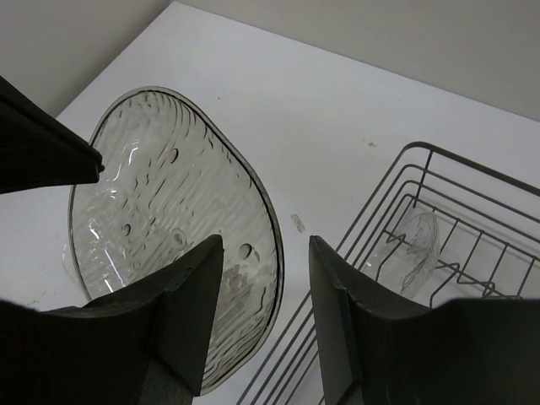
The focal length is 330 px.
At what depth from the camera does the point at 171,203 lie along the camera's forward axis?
0.558ft

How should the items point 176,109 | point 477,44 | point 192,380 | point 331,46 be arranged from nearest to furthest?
point 192,380, point 176,109, point 477,44, point 331,46

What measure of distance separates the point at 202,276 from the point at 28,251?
58.1 centimetres

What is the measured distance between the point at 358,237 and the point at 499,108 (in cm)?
29.7

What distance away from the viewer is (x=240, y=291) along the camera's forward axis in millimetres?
140

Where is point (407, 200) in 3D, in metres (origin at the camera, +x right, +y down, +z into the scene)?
(0.181, 0.001, 0.460)

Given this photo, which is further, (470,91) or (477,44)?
(470,91)

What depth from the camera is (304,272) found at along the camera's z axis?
1.455ft

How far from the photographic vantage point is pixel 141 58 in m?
0.691

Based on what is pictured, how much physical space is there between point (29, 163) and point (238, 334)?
0.469 feet

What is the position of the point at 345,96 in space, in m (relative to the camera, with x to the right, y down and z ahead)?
(0.114, -0.173, 0.553)

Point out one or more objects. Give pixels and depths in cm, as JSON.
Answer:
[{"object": "rack", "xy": [472, 219], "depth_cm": 43.1}]

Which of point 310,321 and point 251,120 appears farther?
point 251,120

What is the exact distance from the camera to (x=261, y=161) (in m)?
0.530

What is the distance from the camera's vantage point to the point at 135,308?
67 mm

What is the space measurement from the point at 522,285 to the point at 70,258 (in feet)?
2.064

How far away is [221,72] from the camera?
631 mm

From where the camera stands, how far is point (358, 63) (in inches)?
22.73
